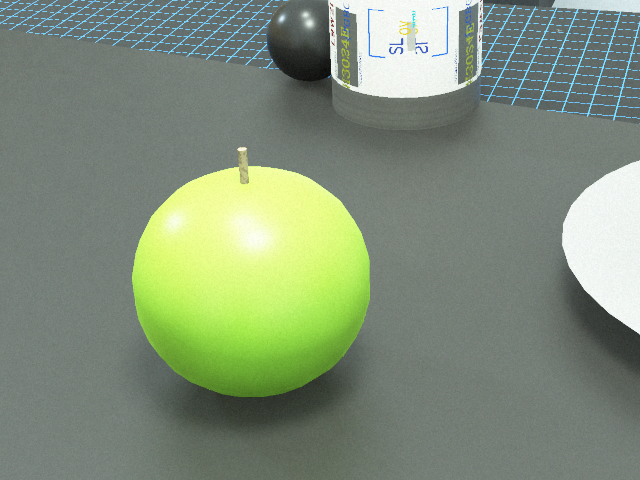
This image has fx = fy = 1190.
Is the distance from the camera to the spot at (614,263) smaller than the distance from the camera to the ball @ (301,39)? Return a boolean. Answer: true
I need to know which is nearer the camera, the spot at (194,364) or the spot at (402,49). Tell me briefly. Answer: The nearer one is the spot at (194,364).
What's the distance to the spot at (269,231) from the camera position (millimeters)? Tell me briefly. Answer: That's 315 mm.
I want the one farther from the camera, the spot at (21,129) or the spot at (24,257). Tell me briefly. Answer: My answer is the spot at (21,129).
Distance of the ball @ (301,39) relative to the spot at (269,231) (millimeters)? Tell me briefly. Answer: ~241 mm
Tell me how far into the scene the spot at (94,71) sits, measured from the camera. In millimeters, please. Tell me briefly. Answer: The depth is 588 mm.
